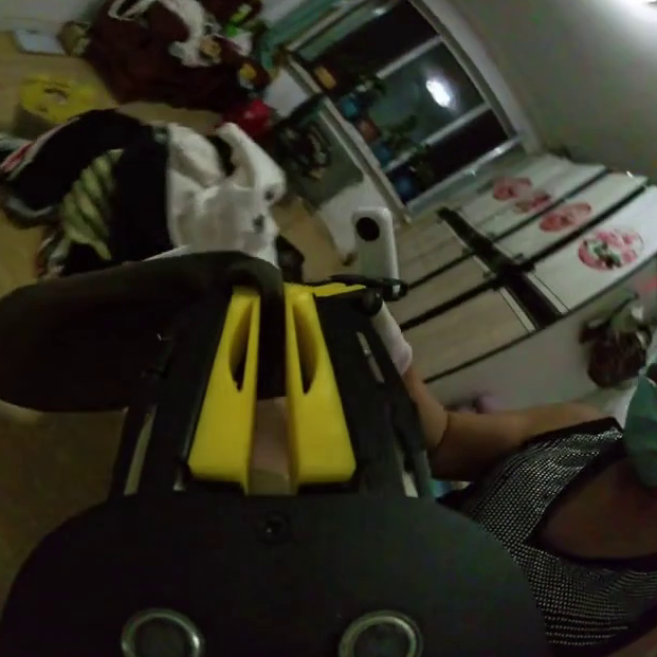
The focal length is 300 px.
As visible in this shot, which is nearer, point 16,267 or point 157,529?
point 157,529

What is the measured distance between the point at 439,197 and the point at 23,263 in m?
3.914

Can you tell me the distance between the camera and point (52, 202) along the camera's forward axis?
0.300 metres

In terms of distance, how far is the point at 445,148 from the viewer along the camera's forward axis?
3.178 m

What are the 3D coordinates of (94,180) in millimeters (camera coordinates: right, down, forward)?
(-335, -215, 310)

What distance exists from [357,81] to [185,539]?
3.983 m

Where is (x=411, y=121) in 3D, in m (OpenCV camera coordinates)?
(1.098, -2.452, 3.040)

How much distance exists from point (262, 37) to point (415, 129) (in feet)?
6.772

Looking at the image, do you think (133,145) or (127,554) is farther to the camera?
(133,145)

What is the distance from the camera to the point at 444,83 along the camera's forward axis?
109.27 inches

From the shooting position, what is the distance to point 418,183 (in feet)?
11.122

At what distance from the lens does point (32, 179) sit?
0.258 meters

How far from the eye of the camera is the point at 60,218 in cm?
32.1

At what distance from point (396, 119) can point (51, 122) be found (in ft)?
11.746

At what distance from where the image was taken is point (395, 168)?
3.298 m

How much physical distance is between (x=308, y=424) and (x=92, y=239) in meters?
0.431

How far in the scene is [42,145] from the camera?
0.844 ft

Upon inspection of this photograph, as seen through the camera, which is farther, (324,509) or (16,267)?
(16,267)

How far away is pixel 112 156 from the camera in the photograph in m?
0.314

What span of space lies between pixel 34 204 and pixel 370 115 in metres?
3.698

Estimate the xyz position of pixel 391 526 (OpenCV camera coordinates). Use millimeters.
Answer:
(14, 39, 52)
